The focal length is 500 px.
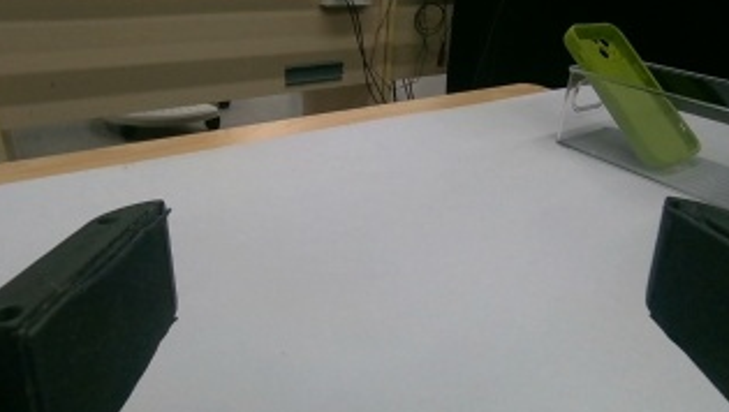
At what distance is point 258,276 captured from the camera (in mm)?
270

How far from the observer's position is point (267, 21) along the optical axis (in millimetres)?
1448

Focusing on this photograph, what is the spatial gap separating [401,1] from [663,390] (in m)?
1.605

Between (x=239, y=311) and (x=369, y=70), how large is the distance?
5.101 feet

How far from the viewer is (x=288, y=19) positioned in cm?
148.1

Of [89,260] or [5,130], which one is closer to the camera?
[89,260]

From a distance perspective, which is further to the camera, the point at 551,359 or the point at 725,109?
the point at 725,109

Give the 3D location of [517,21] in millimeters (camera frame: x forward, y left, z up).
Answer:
(1272, -392, 473)

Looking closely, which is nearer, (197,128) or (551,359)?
(551,359)

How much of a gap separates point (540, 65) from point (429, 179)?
0.991 metres

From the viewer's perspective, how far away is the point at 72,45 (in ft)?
3.951

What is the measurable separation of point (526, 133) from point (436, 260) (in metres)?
0.266

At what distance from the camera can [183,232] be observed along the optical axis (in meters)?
0.303

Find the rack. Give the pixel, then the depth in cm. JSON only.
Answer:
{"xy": [725, 181], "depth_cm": 37.6}

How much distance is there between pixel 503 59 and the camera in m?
1.337

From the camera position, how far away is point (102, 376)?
0.070m

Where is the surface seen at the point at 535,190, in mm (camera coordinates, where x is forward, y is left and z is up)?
(386, -131, 12)

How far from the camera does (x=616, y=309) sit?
0.264 meters

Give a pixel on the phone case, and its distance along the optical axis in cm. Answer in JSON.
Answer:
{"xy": [632, 93], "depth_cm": 40.6}
